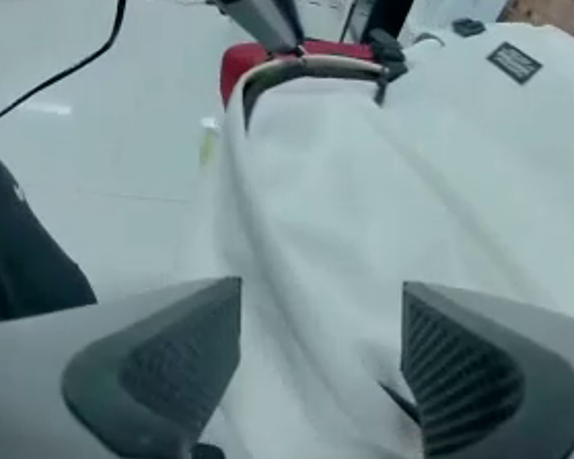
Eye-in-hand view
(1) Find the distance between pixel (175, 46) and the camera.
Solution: 1455 mm
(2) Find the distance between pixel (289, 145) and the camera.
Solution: 199 mm
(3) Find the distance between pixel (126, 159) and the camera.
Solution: 1126 mm
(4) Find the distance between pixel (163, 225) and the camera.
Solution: 1045 mm
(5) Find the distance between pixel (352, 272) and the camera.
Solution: 169 mm
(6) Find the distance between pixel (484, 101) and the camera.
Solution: 205 mm
